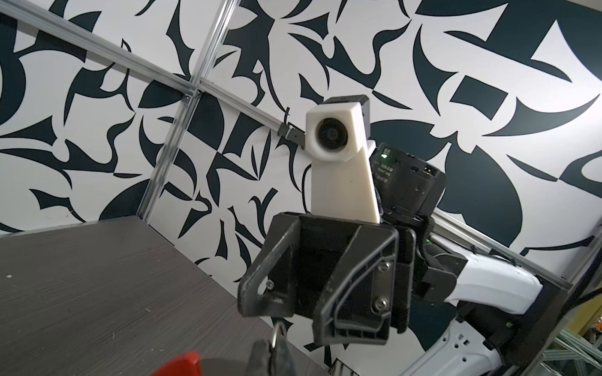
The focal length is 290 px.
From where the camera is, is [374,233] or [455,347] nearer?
[374,233]

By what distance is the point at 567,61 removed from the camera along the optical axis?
26.11 inches

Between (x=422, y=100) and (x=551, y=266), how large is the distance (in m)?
0.43

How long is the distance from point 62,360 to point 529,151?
3.117 ft

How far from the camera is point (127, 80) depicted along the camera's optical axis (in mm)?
663

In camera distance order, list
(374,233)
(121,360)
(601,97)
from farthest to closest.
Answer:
(601,97)
(121,360)
(374,233)

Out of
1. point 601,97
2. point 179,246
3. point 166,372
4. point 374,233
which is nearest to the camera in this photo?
point 166,372

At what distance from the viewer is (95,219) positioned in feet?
2.48

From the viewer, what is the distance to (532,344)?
1.370 ft

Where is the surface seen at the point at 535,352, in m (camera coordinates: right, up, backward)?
(0.311, -0.207, -0.419)

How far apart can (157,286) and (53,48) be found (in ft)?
1.65

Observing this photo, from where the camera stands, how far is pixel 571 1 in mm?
661

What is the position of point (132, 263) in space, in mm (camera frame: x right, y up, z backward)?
(-420, -175, -668)

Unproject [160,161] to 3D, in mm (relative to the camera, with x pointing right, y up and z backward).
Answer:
(-458, 81, -888)

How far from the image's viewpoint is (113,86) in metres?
0.64

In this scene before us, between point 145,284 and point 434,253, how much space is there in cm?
61.0

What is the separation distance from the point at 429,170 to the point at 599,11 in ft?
2.28

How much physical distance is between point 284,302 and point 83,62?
65.2 centimetres

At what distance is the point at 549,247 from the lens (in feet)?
2.21

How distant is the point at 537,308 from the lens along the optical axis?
414 mm

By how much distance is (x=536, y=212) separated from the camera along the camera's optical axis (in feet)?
2.22

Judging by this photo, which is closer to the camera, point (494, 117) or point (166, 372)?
point (166, 372)

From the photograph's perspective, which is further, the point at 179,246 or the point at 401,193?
the point at 179,246
